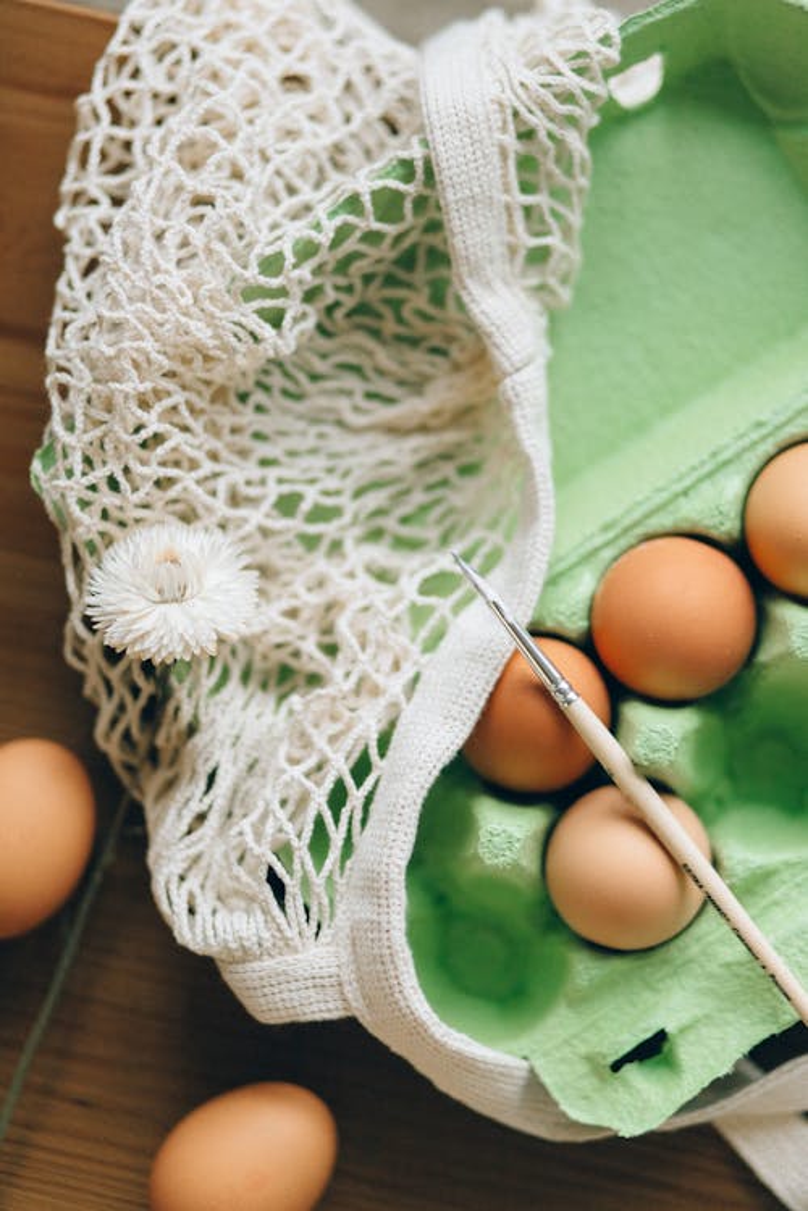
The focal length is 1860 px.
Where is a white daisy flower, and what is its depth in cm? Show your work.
Position in the image: (172, 593)
Opposite edges: (88, 603), (257, 582)
Size in pixels = sqrt((257 - 88)**2 + (603 - 582)**2) = 170 px
True size ~ 4.3 cm
Distance = focal length * true size / size in pixels = 1860 * 4.3 / 170 = 47.0 cm
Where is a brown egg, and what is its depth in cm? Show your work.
Position in the image: (674, 619)
Opposite edges: (592, 636), (753, 599)
Size in pixels = sqrt((753 - 592)**2 + (636 - 599)**2) = 165 px
True size ~ 4.5 cm
Distance = focal length * true size / size in pixels = 1860 * 4.5 / 165 = 50.7 cm
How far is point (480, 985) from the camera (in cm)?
53.1
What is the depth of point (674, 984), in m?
0.513
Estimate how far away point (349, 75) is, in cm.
53.9
